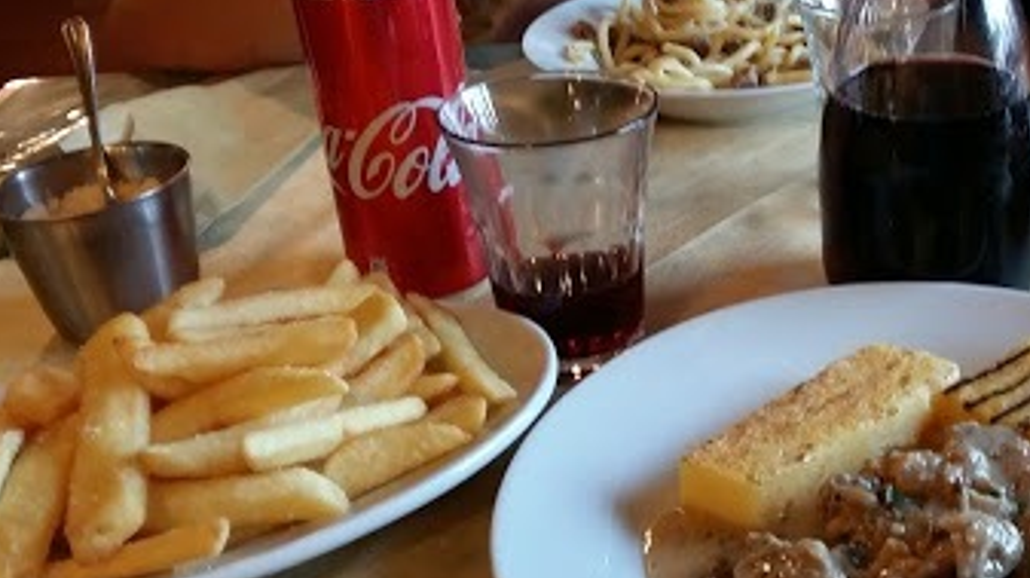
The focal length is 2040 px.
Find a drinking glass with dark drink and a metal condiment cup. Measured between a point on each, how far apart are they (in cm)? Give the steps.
Drinking glass with dark drink: pixel (560, 203), depth: about 73.3 cm
Metal condiment cup: pixel (99, 233), depth: about 72.8 cm
Offset in the image plane: about 16.4 cm
Depth offset = 73.3 - 72.8 = 0.5 cm
Distance = sqrt(offset in the image plane^2 + depth offset^2) = sqrt(16.4^2 + 0.5^2) = 16.4 cm
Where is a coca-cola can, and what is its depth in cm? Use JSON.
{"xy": [386, 90], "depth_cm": 73.3}
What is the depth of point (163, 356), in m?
0.633
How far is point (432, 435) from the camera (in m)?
0.636
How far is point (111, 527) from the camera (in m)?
0.593
